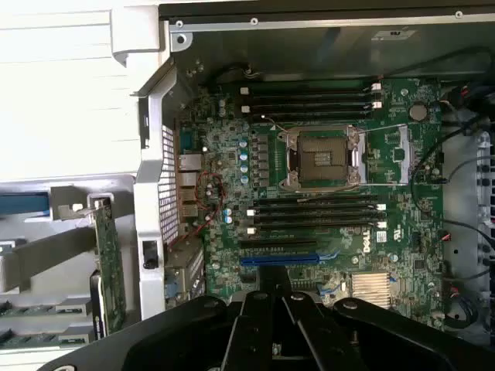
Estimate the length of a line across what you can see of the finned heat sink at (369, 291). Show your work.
Real span ≈ 4.6 cm
Endpoints: (352, 291), (390, 291)
Span in pixels = 390 - 352 = 38 px
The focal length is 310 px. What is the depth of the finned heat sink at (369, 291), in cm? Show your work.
Distance from the camera = focal length * real span / span in pixels = 310 * 4.6 / 38 = 37.5 cm
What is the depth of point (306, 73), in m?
0.338
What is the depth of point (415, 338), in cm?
8.5
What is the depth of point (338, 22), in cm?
20.4
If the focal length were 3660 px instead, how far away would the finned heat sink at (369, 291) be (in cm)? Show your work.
Distance from the camera = focal length * real span / span in pixels = 3660 * 4.6 / 38 = 443.1 cm
